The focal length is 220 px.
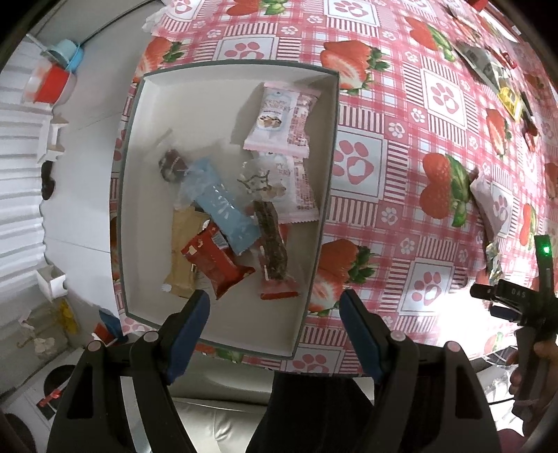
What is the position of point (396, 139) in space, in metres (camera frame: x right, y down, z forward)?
(0.133, -0.107, 0.190)

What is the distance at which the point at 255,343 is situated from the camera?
225 mm

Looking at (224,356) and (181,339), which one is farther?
(224,356)

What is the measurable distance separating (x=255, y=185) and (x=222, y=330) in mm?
177

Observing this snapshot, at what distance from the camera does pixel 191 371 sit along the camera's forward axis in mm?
576

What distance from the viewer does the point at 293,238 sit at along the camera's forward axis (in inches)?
8.42

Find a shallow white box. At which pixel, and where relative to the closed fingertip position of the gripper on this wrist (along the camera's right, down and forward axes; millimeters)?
(319,194), offset (42, -75, 65)

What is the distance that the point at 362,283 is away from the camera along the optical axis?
222 mm

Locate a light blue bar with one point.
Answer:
[223, 209]

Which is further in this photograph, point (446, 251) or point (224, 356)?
point (224, 356)

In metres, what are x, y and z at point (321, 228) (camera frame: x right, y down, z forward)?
(0.040, -0.008, 0.181)

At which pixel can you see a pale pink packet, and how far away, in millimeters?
[279, 118], 176 millimeters

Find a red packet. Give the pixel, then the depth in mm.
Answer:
(213,261), 202 mm

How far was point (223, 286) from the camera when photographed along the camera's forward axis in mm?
198

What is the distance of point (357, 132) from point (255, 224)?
144mm

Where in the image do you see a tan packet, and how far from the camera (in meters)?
(181, 251), 0.209 meters

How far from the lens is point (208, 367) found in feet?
1.888

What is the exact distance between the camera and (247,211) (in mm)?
203

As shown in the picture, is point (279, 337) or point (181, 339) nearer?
point (181, 339)

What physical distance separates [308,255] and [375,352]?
0.147 metres

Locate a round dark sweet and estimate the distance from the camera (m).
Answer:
(173, 166), 0.186 m

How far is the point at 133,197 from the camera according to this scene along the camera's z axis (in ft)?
0.696

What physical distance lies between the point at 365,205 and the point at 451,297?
190 millimetres
